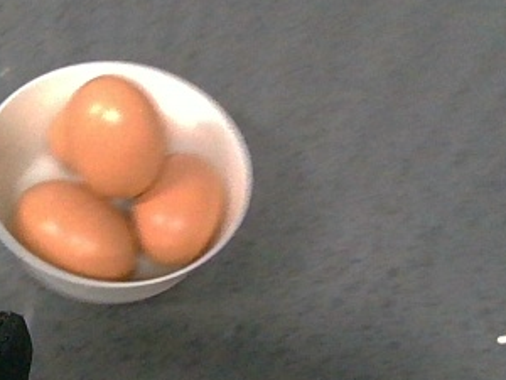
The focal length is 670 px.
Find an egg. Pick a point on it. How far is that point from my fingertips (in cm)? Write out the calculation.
Where the fingertips would meet: at (287, 334), depth: about 10.0 cm
Egg: at (63, 225), depth: about 28.0 cm
Forward = object depth - fingertip depth = 28.0 - 10.0 = 18.0 cm
Right of the fingertips: about -7.9 cm
Down from the fingertips: about -0.5 cm
Distance = sqrt(forward^2 + right^2 + down^2) = sqrt(18.0^2 + (-7.9)^2 + (-0.5)^2) = 19.7 cm
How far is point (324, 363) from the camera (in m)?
0.312
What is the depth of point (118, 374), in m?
0.290
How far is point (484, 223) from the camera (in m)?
0.382
